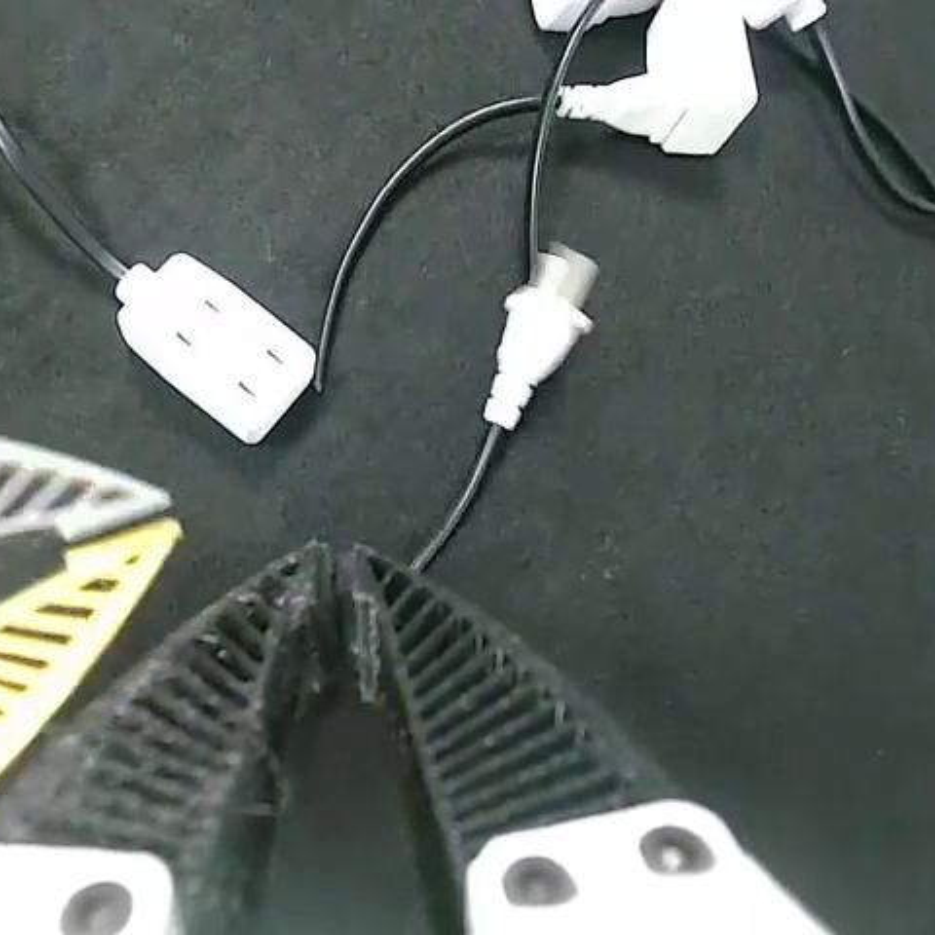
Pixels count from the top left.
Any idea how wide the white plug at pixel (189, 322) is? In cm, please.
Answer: 3.2 cm wide.
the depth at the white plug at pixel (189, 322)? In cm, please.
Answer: 24.2 cm.
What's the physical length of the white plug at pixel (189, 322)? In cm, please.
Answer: 5.8 cm.
